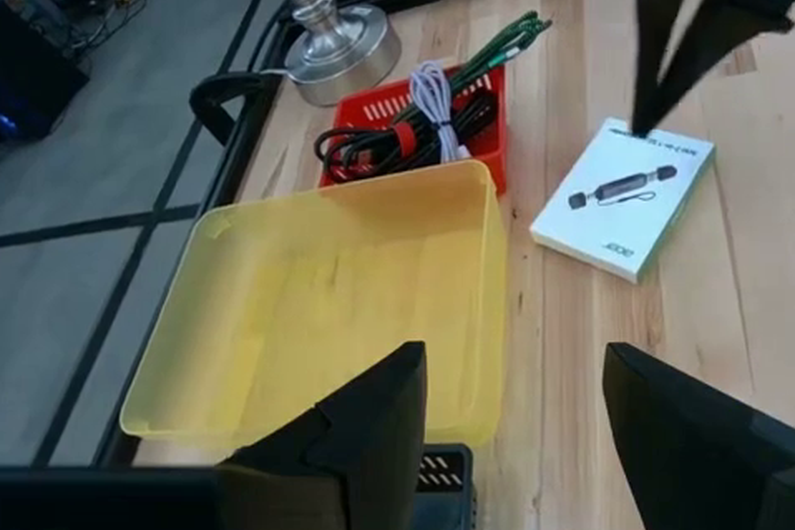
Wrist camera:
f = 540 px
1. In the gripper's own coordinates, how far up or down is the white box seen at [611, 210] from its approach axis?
29 mm down
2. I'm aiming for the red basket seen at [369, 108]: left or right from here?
left
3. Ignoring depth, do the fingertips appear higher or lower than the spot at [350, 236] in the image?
lower
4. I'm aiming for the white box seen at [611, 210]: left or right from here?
right
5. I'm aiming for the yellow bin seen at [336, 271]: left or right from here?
left
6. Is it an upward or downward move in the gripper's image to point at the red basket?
up
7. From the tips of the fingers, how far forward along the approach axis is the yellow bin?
328 mm
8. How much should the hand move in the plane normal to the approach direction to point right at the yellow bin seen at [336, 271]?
124 mm left and 96 mm down
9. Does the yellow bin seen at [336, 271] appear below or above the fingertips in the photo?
above
